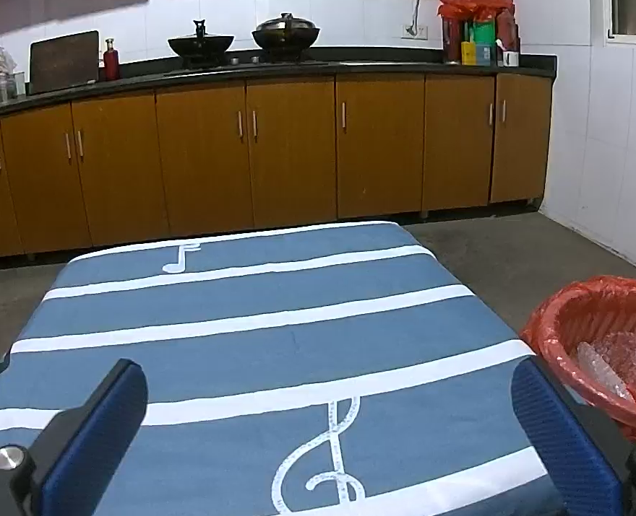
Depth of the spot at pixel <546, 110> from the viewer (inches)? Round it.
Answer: About 79 inches
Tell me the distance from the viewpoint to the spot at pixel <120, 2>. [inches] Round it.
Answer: About 74 inches
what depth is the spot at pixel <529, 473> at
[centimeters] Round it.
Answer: About 26 centimeters
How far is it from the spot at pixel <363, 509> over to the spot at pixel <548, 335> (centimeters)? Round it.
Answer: About 27 centimeters
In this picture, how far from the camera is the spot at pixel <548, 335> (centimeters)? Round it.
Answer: About 41 centimeters
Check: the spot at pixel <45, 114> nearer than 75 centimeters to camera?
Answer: No
